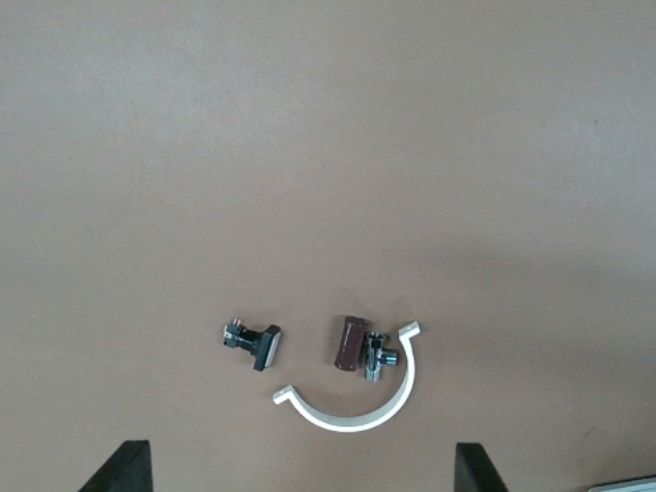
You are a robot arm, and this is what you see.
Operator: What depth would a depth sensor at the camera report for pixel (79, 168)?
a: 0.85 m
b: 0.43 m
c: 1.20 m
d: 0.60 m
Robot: d
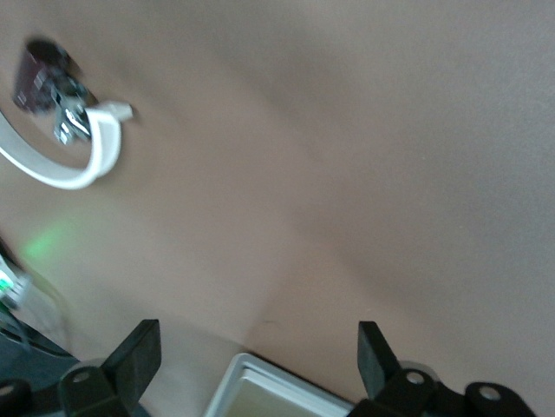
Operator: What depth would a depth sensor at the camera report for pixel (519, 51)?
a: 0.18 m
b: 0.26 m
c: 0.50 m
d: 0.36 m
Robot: a
